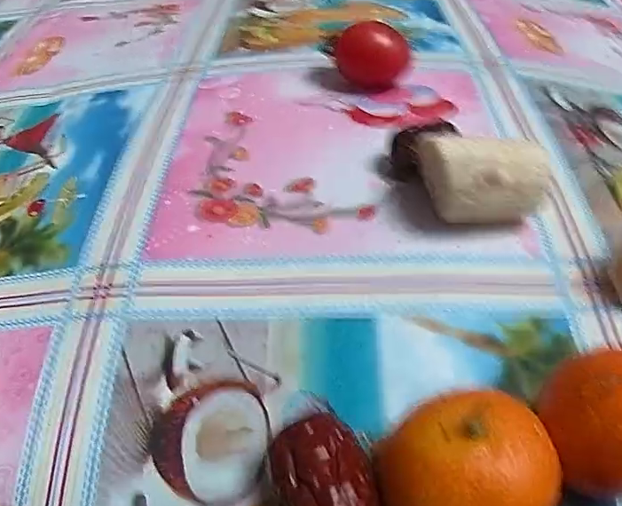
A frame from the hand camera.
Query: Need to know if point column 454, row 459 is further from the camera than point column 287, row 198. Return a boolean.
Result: false
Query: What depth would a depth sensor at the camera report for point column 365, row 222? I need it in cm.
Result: 17.3
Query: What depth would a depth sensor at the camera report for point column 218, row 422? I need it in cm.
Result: 12.6
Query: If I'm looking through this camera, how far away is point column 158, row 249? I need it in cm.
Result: 16.9
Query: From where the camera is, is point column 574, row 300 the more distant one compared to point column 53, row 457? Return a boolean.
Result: true
